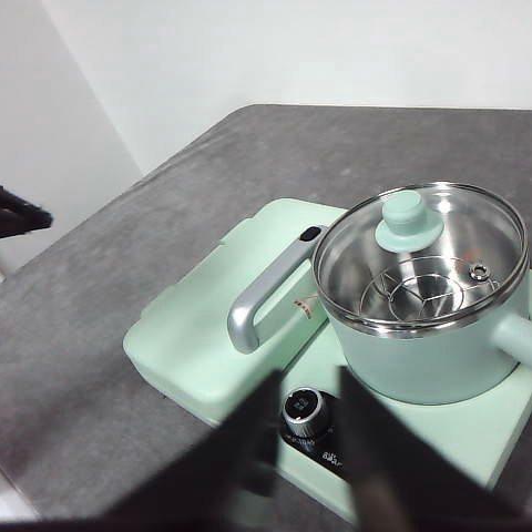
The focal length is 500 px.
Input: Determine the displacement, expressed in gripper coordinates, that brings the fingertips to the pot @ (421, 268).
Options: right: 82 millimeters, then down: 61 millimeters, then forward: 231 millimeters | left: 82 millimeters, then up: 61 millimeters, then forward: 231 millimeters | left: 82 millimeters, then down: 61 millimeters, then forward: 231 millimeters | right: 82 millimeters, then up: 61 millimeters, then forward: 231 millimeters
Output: right: 82 millimeters, then down: 61 millimeters, then forward: 231 millimeters
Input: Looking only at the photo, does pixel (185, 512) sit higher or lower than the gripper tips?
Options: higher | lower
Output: lower
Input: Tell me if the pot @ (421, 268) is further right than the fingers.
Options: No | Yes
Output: Yes
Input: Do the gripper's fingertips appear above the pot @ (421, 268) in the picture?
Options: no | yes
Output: no
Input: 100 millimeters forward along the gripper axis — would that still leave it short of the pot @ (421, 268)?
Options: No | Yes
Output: Yes
